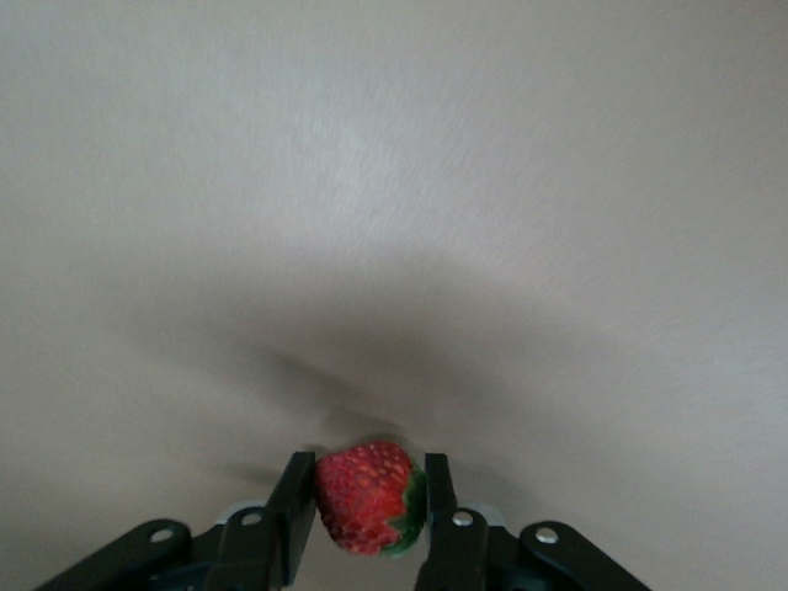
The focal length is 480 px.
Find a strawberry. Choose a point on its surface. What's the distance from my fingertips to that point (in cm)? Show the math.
Where the fingertips would meet: at (367, 481), depth ≈ 16.4 cm
Strawberry: at (371, 486), depth ≈ 13.5 cm
Ahead = object depth − fingertip depth = 13.5 − 16.4 = -2.9 cm
Right of the fingertips ≈ 0.3 cm
Down from the fingertips ≈ -1.0 cm
Total distance = √(ahead² + right² + down²) = √((-2.9)² + 0.3² + (-1.0)²) = 3.1 cm
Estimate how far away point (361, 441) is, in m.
0.166
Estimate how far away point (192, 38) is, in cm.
14.9
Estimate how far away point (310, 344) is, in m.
0.161
